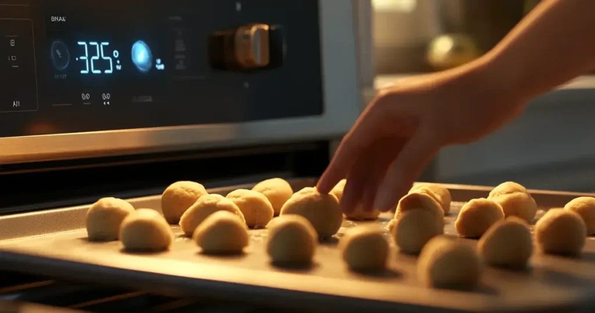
A ruler laid along the oven knob near (246, 47) would read about 2.1 inches.
The width across the brass knob near (252, 46) works out to 1.2 inches.
Looking through the camera, the cookie dough ball near (205, 211) is about 31.4 inches away.
Lengthwise, the cookie dough ball near (205, 211) comes in at around 1.4 inches.
Looking through the camera, the oven knob near (246, 47) is about 36.1 inches away.
